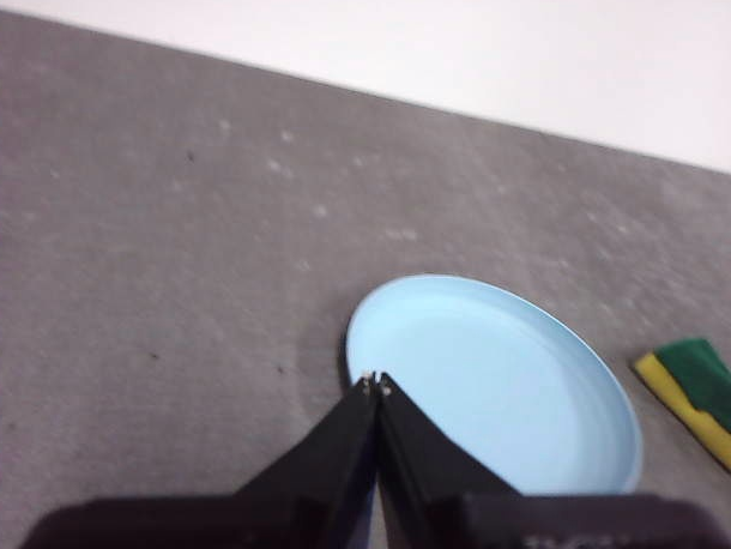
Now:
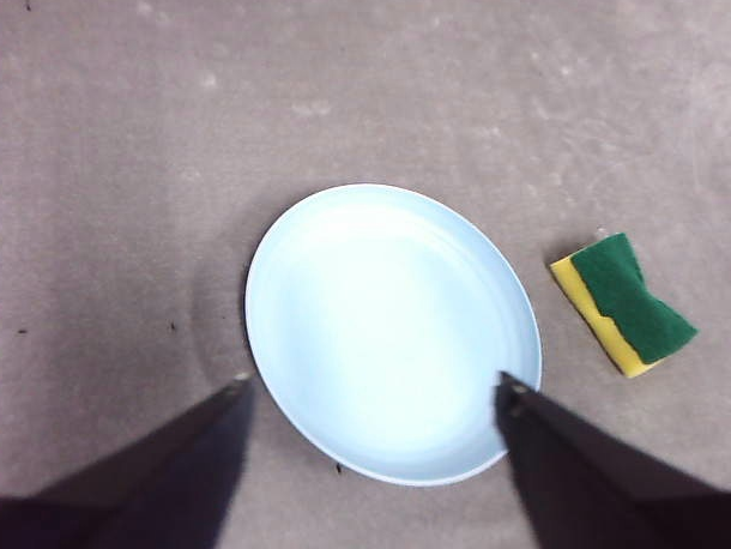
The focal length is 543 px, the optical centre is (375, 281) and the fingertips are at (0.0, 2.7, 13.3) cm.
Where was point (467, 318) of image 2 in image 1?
[557, 398]
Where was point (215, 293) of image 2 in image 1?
[317, 349]
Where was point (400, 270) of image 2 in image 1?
[489, 350]
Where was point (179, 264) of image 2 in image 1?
[288, 325]
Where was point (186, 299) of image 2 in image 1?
[292, 351]
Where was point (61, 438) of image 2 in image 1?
[176, 441]
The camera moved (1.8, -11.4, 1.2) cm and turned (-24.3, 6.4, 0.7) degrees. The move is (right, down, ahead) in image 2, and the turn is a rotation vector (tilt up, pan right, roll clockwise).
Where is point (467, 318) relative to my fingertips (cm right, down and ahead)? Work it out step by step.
In image 1: (557, 398)
Lens distortion: small
With the camera's turn undone = (557, 398) rotated by (24.3, -6.4, -0.7) degrees = (491, 162)
Parallax in y = 162 - 318 = -156 px
Pixels from centre = 162 - 281 = -119 px
Depth = (focal length × move down - pixels from centre × move ahead) / parallax = (543 × (-11.4) - (-119) × 1.2) / (-156) = (-6190.2 - (-142.8)) / (-156) = -6047.4 / (-156) = 38.8 cm
Right of the camera = (x - centre x) × depth / focal length = (467 - 375) × 38.8 / 543 = 6.6 cm
Down from the camera = (y - centre y) × depth / focal length = (318 - 281) × 38.8 / 543 = 2.6 cm
Offset = (right, down, depth) - fingertips = (6.6, 2.6, 38.8) - (0.0, 2.7, 13.3) = (6.6, -0.1, 25.5) cm
Would the fingertips close on that exact spot? no
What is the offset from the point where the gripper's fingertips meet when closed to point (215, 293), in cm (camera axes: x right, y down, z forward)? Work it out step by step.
In image 1: (317, 349)
Lens distortion: small
With the camera's turn undone = (317, 349) rotated by (24.3, -6.4, -0.7) degrees = (250, 113)
Parallax in y = 113 - 293 = -180 px
Pixels from centre = 113 - 281 = -168 px
Depth = (focal length × move down - pixels from centre × move ahead) / parallax = (543 × (-11.4) - (-168) × 1.2) / (-180) = (-6190.2 - (-201.6)) / (-180) = -5988.6 / (-180) = 33.3 cm
Right of the camera = (x - centre x) × depth / focal length = (215 - 375) × 33.3 / 543 = -9.8 cm
Down from the camera = (y - centre y) × depth / focal length = (293 - 281) × 33.3 / 543 = 0.7 cm
Offset = (right, down, depth) - fingertips = (-9.8, 0.7, 33.3) - (0.0, 2.7, 13.3) = (-9.8, -2.0, 20.0) cm
Would the fingertips close on that exact spot? no
